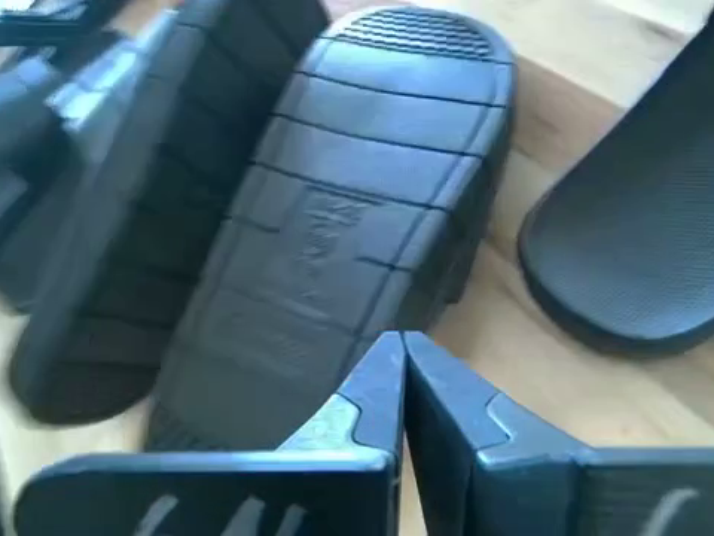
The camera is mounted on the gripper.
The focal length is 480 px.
1. Can you tell how far the spot at 576,249 is from the camera?
19.6 cm
2. i need the depth for the spot at 313,358
18.0 cm
3. How far off is the spot at 460,328 from whoever took this picture?
21.4 cm
4. camera to the spot at 653,423 longer than camera to the spot at 668,55?
No
5. Length of the straight line joining the spot at 582,182 and the spot at 668,55?
7.4 cm
